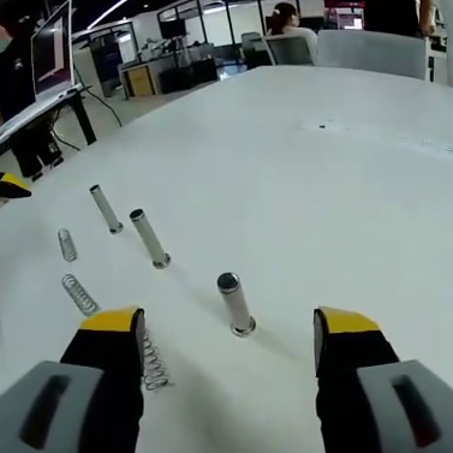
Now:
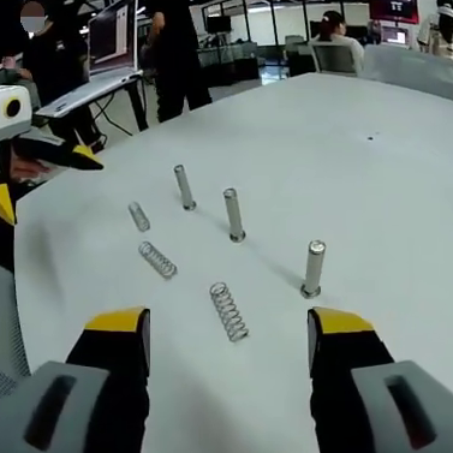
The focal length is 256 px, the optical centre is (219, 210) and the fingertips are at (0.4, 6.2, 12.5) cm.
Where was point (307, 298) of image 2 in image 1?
[240, 336]
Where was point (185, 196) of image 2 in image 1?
[109, 218]
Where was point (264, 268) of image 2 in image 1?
[191, 299]
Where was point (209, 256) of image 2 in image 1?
[134, 287]
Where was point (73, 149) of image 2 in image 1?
[1, 178]
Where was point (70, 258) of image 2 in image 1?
[10, 295]
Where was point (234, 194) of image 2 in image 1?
[143, 215]
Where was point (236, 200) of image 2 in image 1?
[146, 222]
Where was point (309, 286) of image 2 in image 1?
[238, 322]
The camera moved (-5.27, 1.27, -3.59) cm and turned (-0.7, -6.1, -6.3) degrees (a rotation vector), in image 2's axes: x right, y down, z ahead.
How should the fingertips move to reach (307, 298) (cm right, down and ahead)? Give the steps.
Same point in image 1: (240, 336)
Lens distortion: too large to triangulate
Depth by eye ≈ 19.7 cm
Right of the camera ≈ 7.4 cm
Down from the camera ≈ 7.4 cm
Offset = (right, down, depth) - fingertips = (7.4, 7.4, 19.7) - (0.4, 6.2, 12.5) = (7.0, 1.2, 7.2) cm
Would the fingertips close on that exact spot? no
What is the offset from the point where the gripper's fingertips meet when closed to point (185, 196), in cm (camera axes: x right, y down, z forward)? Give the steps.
Same point in image 1: (109, 218)
Lens distortion: too large to triangulate
Depth by eye ≈ 32.5 cm
Right of the camera = (x - centre x) * depth / focal length = (185 - 219) * 32.5 / 256 = -4.3 cm
Down from the camera = (y - centre y) * depth / focal length = (196 - 210) * 32.5 / 256 = -1.8 cm
Offset = (right, down, depth) - fingertips = (-4.3, -1.8, 32.5) - (0.4, 6.2, 12.5) = (-4.7, -8.0, 20.0) cm
Would the fingertips close on that exact spot? no
